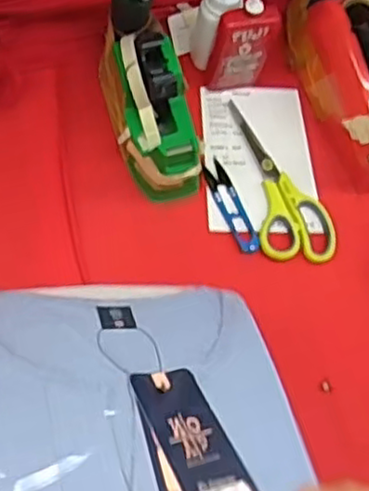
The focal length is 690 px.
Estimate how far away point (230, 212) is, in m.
0.670
